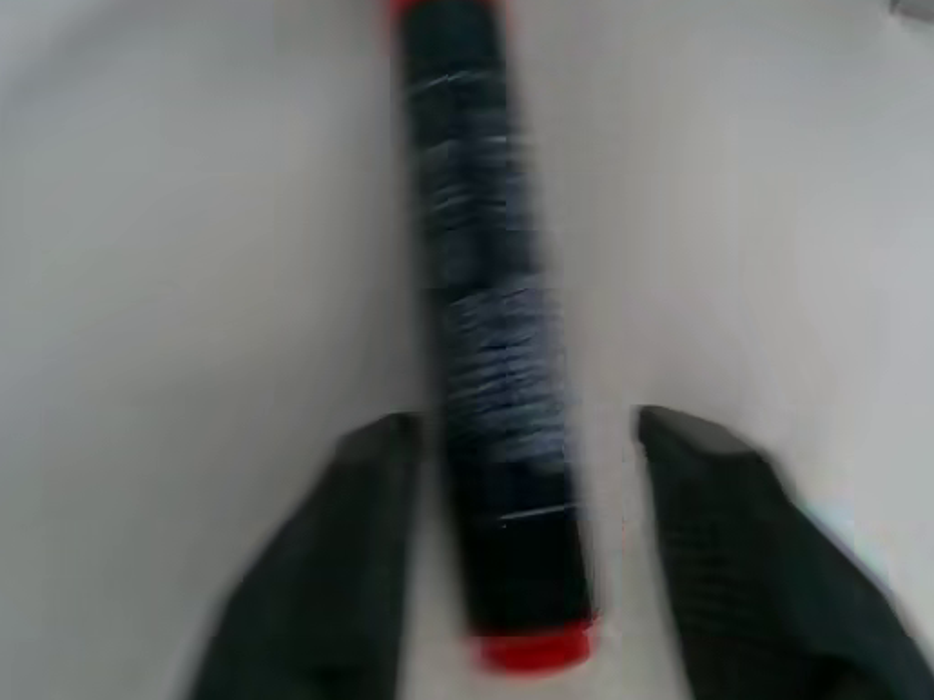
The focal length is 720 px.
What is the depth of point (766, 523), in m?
0.07
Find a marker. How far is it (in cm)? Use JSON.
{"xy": [512, 492], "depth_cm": 9.0}
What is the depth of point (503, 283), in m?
0.10
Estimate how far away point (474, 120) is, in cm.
10.1
